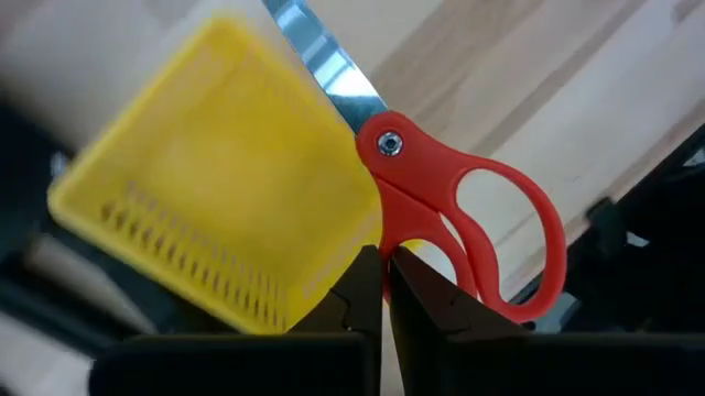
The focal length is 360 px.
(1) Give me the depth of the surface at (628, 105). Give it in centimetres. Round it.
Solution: 28
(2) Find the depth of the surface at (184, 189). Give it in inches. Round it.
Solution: 8
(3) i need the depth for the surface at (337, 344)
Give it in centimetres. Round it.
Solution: 3
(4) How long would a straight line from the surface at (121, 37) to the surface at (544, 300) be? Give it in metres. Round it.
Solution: 0.23
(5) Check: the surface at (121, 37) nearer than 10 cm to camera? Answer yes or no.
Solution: No
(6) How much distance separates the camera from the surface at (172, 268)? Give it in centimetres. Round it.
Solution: 18
